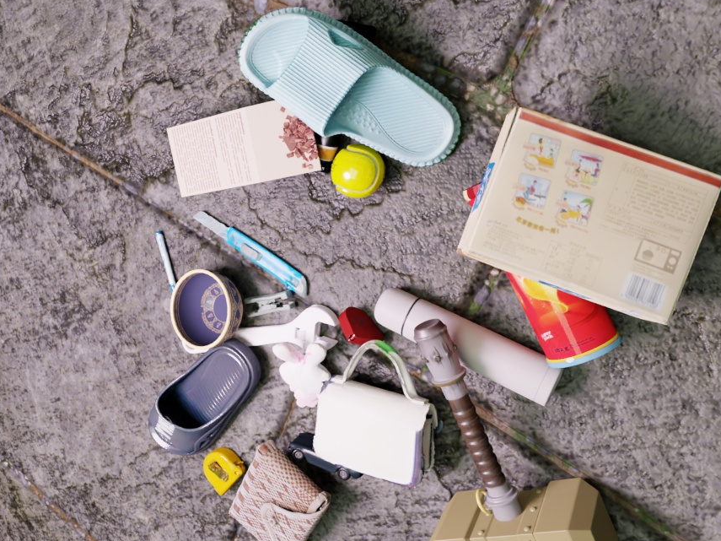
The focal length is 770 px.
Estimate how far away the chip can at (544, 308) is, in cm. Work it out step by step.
Edges: (475, 294), (615, 348)
Physical size parallel to the image plane ≈ 16.2 cm
Apparent size = √((615 - 475)² + (348 - 294)²) = 150 px
Depth = focal length × physical size / apparent size = 770 × 16.2 / 150 = 83.2 cm
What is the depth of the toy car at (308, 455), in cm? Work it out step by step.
Edges: (301, 433), (356, 478)
Physical size parallel to the image plane ≈ 9.8 cm
Apparent size = √((356 - 301)² + (478 - 433)²) = 71 px
Depth = focal length × physical size / apparent size = 770 × 9.8 / 71 = 106.3 cm
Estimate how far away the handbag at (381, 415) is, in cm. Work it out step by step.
Edges: (375, 340), (375, 477)
Physical size parallel to the image plane ≈ 17.5 cm
Apparent size = 477 - 340 = 137 px
Depth = focal length × physical size / apparent size = 770 × 17.5 / 137 = 98.4 cm
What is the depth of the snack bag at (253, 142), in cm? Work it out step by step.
Edges: (172, 161), (314, 132)
Physical size parallel to the image plane ≈ 18.8 cm
Apparent size = √((314 - 172)² + (161 - 132)²) = 145 px
Depth = focal length × physical size / apparent size = 770 × 18.8 / 145 = 99.8 cm
